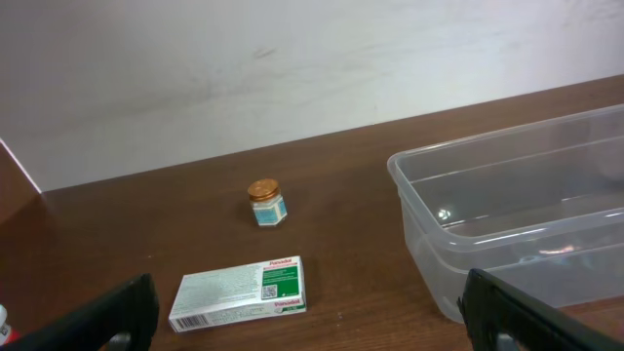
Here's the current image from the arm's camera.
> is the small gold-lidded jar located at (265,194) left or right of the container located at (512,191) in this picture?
left
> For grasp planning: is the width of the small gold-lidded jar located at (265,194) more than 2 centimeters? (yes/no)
yes
